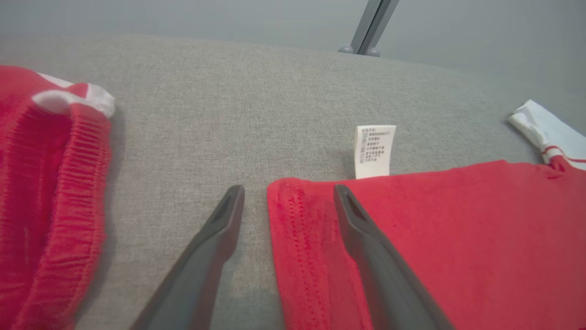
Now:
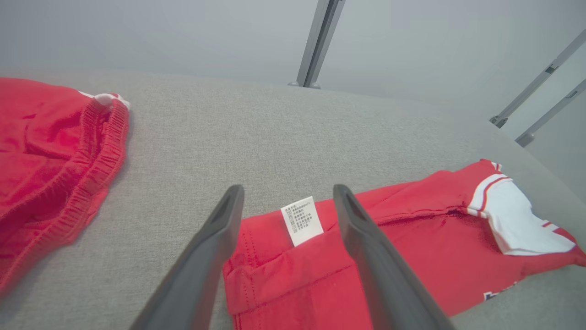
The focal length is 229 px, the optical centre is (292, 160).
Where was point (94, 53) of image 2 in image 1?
[99, 11]
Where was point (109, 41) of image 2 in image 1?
out of view
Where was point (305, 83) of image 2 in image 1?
[360, 49]
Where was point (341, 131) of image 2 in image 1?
[466, 142]
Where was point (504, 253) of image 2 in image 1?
out of view
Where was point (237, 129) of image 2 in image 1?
[307, 141]
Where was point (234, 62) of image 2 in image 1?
[274, 21]
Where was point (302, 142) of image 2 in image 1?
[417, 167]
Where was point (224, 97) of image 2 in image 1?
[277, 79]
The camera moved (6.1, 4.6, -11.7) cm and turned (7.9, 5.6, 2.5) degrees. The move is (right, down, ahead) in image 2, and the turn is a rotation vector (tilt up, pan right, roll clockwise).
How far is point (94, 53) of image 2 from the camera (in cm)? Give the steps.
Match in image 1: (99, 11)
Lens distortion: too large to triangulate
Depth ≈ 49.7 cm
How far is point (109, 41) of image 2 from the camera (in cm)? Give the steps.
Match in image 1: out of view, so can't triangulate
Depth ≈ 48.9 cm
